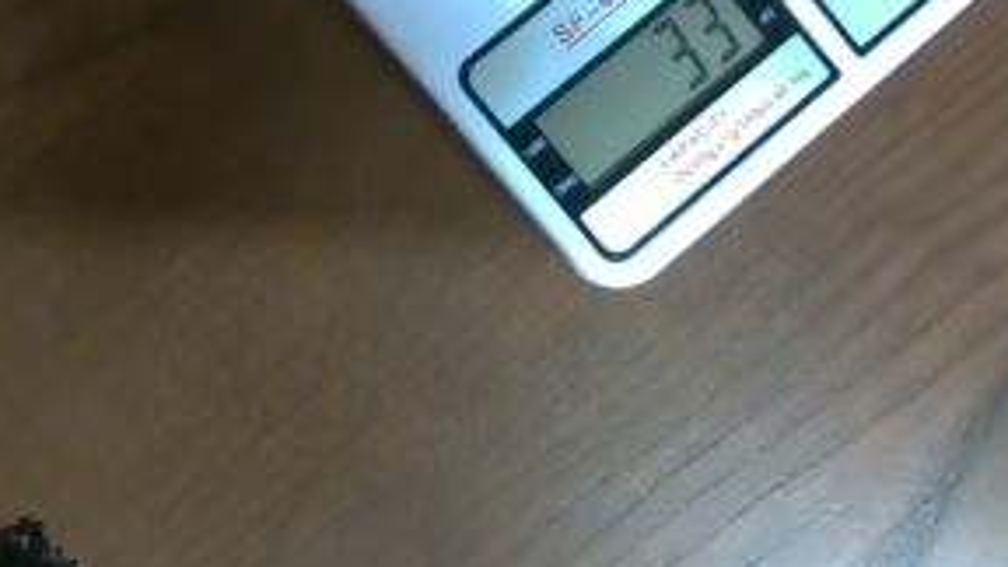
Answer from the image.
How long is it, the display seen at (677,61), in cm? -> 5.1 cm.
